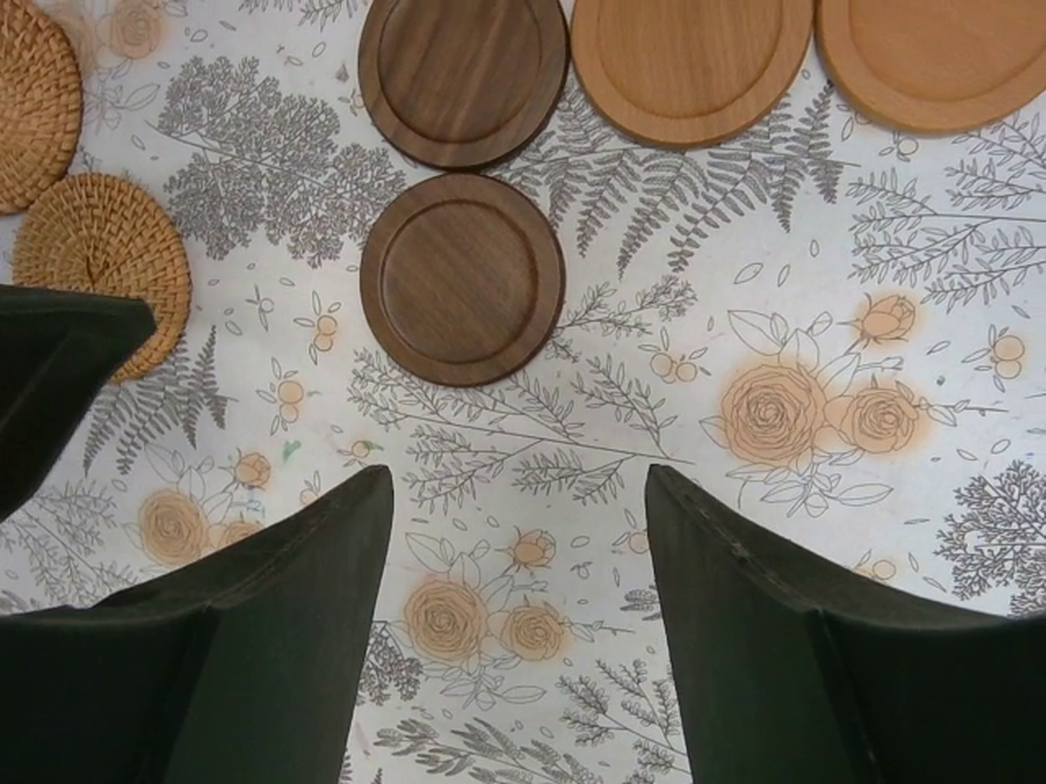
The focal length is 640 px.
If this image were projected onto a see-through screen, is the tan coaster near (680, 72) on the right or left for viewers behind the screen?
left
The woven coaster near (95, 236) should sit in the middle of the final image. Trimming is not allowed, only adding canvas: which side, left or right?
left
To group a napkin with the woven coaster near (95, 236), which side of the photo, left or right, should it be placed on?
left
